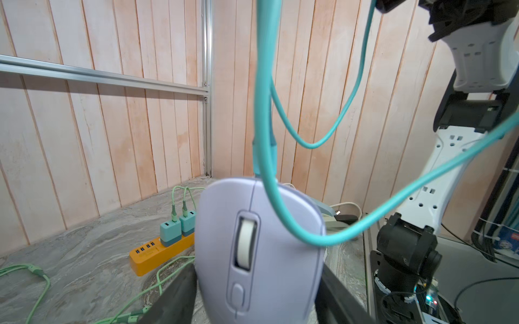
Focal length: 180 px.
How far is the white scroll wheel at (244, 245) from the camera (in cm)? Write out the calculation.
Physical size ≈ 1.8 cm
Edges: (242, 268), (248, 219)
Size in the image = sqrt((248 - 242)^2 + (268 - 219)^2) = 49 px
Depth = focal length * physical size / size in the image = 180 * 1.8 / 49 = 6.6 cm
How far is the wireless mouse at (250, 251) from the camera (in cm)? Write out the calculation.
Physical size ≈ 5.5 cm
Edges: (195, 251), (324, 251)
Size in the image = 324 - 195 = 129 px
Depth = focal length * physical size / size in the image = 180 * 5.5 / 129 = 7.7 cm
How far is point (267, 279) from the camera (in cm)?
7.0
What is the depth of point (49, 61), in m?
0.419
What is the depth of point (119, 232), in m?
0.479
